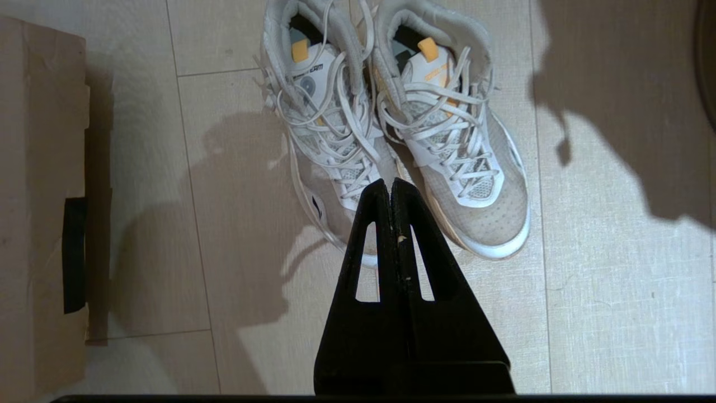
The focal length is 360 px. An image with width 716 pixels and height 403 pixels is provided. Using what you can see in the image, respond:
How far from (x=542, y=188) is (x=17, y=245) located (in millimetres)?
517

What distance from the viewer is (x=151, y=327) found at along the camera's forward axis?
428mm

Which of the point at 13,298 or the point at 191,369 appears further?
the point at 191,369

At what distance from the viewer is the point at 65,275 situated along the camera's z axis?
32.3 cm

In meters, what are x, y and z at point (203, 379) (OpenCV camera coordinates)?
(-0.189, 0.216, 0.433)

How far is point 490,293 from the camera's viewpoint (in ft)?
1.400

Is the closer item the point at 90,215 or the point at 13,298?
the point at 13,298

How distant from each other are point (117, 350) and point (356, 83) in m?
0.424

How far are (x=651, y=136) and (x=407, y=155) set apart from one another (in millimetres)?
287

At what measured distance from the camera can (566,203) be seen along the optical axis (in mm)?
417

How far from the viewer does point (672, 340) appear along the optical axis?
433 mm

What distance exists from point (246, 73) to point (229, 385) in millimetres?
373

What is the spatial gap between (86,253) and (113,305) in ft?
0.227

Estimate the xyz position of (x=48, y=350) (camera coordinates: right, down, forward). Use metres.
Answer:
(-0.275, 0.131, 0.313)

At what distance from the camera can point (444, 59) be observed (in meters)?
0.322

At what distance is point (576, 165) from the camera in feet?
1.355

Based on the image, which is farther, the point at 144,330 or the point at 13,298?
the point at 144,330

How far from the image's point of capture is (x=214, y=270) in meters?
0.423

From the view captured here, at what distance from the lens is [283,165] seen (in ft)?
1.358

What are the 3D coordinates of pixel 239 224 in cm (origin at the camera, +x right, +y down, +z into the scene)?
(-14.0, 2.6, 41.9)

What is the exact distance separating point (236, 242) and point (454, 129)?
274 mm
